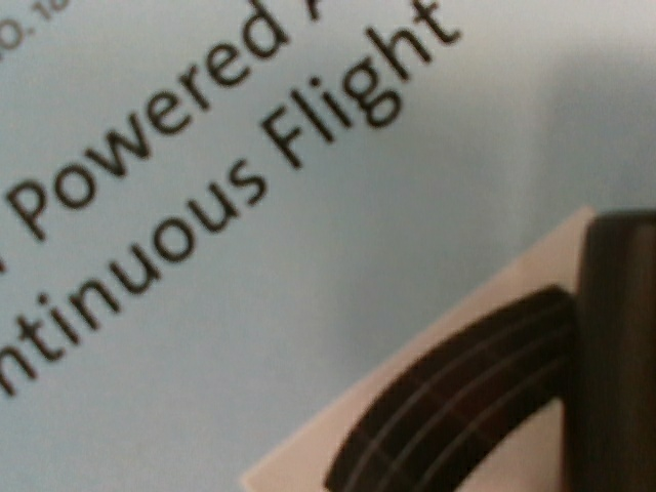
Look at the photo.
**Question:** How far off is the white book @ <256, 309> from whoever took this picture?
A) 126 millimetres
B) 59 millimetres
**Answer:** B

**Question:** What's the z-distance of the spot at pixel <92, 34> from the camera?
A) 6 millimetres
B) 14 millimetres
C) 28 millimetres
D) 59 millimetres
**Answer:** D

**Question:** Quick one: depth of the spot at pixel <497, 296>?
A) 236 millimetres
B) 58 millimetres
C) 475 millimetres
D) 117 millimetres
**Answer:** B

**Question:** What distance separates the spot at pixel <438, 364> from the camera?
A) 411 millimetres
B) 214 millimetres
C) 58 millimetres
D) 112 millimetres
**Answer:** C

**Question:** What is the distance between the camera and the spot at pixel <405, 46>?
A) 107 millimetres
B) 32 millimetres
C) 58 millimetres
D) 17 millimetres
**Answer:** C

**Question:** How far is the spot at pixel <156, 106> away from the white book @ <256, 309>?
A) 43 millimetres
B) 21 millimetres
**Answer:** B

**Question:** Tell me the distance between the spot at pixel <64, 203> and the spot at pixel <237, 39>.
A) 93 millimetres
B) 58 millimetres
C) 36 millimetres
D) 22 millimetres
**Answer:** D

